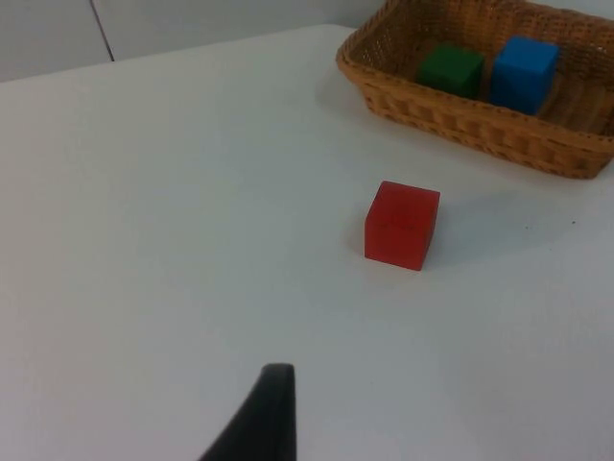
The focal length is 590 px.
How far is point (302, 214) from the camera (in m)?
0.543
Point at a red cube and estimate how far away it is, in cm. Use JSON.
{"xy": [399, 225], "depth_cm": 46.2}
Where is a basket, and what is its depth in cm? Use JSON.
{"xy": [568, 139], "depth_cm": 49.4}
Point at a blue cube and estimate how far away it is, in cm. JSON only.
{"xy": [525, 66], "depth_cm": 56.1}
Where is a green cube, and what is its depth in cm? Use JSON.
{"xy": [451, 69], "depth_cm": 56.8}
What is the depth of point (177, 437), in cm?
41.2
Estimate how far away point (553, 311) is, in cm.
46.0
